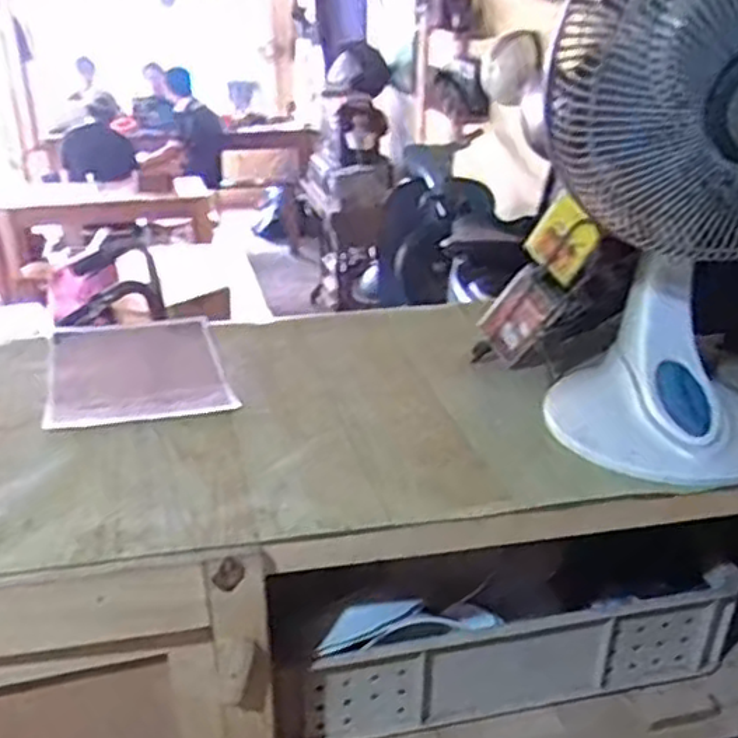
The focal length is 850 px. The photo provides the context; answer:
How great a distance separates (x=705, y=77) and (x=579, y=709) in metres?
0.707

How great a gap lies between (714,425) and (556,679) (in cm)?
35.5

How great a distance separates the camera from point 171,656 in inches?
31.41

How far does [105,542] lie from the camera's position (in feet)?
2.468

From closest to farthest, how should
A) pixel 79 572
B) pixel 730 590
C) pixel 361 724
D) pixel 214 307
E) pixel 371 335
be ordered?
pixel 79 572, pixel 361 724, pixel 730 590, pixel 371 335, pixel 214 307

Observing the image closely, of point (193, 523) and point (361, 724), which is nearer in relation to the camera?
point (193, 523)

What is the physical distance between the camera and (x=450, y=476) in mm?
876

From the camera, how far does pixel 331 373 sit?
108.3cm

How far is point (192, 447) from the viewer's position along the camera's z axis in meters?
0.927

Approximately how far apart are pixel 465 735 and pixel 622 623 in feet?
0.761

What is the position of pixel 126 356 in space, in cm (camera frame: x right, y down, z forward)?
(-32.2, -1.3, 113.8)

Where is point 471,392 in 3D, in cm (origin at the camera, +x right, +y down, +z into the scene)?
(12.4, 3.3, 104.4)

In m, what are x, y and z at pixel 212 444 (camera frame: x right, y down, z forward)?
(-0.174, 0.086, 0.935)

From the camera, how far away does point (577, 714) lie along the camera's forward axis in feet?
3.293

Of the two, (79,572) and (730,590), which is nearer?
(79,572)

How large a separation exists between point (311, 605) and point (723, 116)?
662 millimetres

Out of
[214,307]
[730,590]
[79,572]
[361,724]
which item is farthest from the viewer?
[214,307]

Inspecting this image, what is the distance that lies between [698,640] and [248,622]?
62.6cm

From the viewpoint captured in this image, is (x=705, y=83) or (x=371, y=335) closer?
(x=705, y=83)

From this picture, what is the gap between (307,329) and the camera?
1252 mm

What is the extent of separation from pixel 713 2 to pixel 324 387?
552 mm

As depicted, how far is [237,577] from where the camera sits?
2.481ft

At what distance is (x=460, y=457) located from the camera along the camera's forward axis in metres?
0.909
